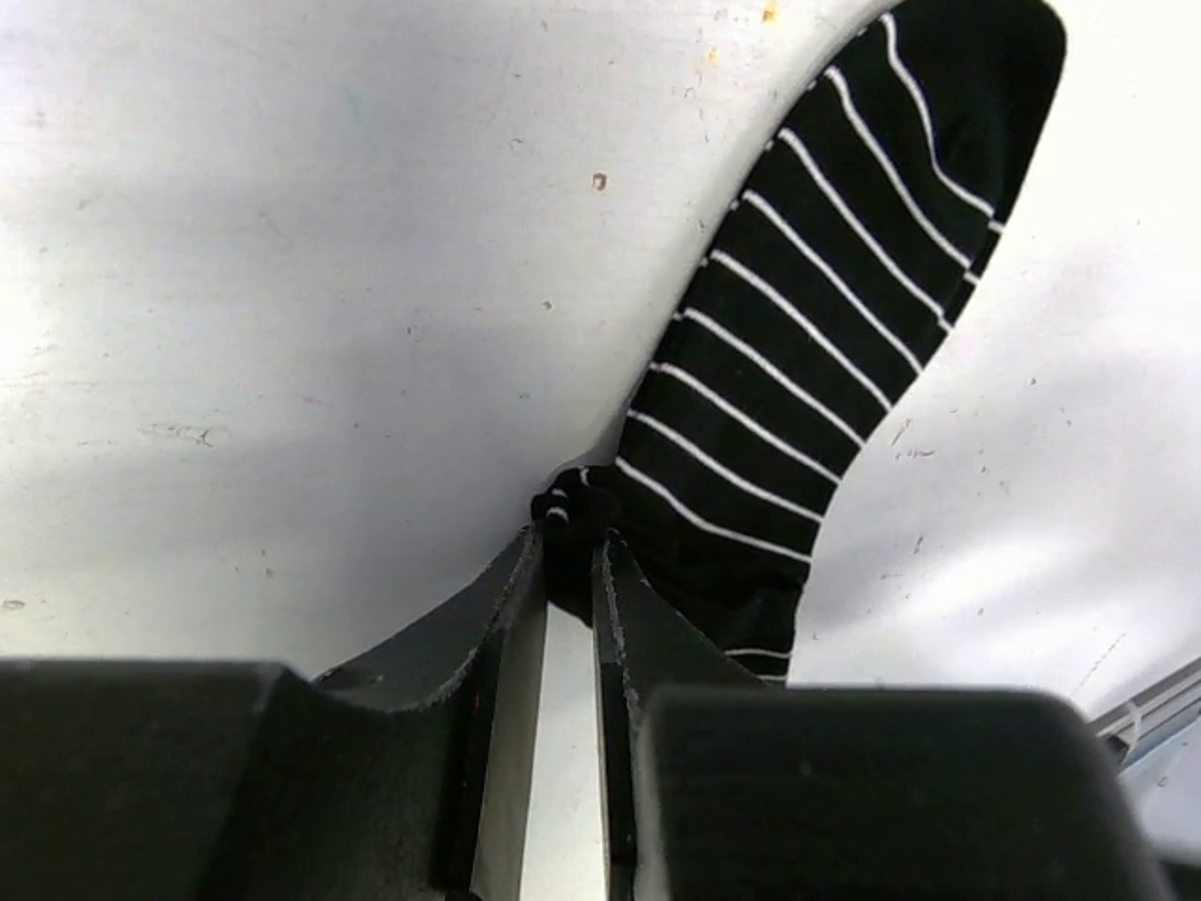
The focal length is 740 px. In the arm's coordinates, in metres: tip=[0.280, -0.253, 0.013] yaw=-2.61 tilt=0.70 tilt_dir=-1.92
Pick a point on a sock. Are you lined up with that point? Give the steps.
Sock: pixel (852, 244)
Where the gripper would land, going straight down: (567, 541)
Gap right in the picture ≈ 0.070 m
Gap up in the picture ≈ 0.053 m
Picture right, in the arm's axes = (cos(yaw), sin(yaw)) = (cos(-2.61), sin(-2.61)) = (-0.862, -0.507)
Picture up, in the arm's axes = (-sin(yaw), cos(yaw)) = (0.507, -0.862)
Move = gap right · picture right + gap up · picture up = 0.070 · (-0.862, -0.507) + 0.053 · (0.507, -0.862) = (-0.033, -0.081) m
Target = tip + move = (0.280, -0.253) + (-0.033, -0.081) = (0.247, -0.334) m
Length of the move = √((-0.033)² + (-0.081)²) = 0.087 m
Lined up (within 0.02 m)? 0.087 ≥ 0.02, so no
